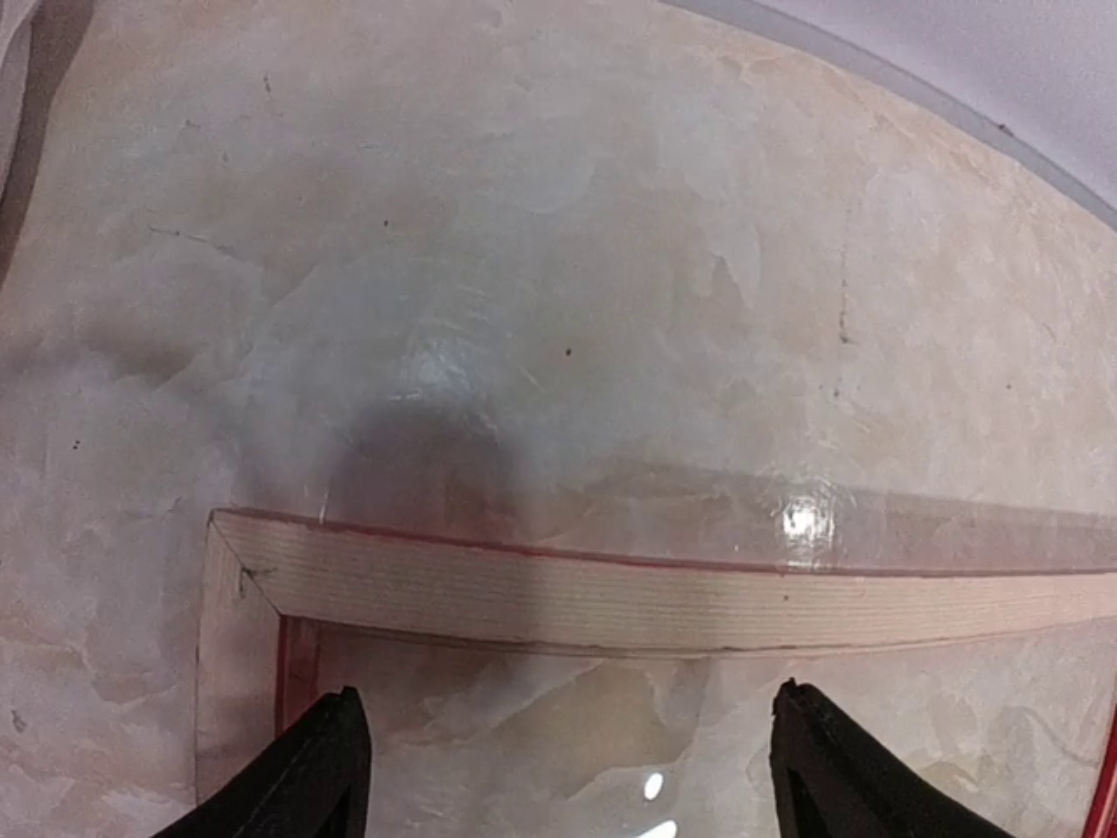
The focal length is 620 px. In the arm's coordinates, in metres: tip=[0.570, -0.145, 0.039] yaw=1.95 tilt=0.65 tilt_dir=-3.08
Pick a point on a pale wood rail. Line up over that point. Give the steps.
Pale wood rail: pixel (611, 599)
Spot straight below the gripper: (538, 687)
Gap right in the picture ~ 0.009 m
Gap up in the picture ~ 0.021 m
Picture right, in the arm's axes = (cos(yaw), sin(yaw)) = (cos(1.95), sin(1.95)) = (-0.370, 0.929)
Picture up, in the arm's axes = (-sin(yaw), cos(yaw)) = (-0.929, -0.370)
Move = gap right * picture right + gap up * picture up = 0.009 * (-0.370, 0.929) + 0.021 * (-0.929, -0.370) = (-0.023, 0.001) m
Target = tip + move = (0.570, -0.145) + (-0.023, 0.001) = (0.547, -0.144) m
Length of the move = sqrt((-0.023)**2 + 0.001**2) = 0.023 m
Lined up already (within 0.02 m)? 0.023 >= 0.02, so no
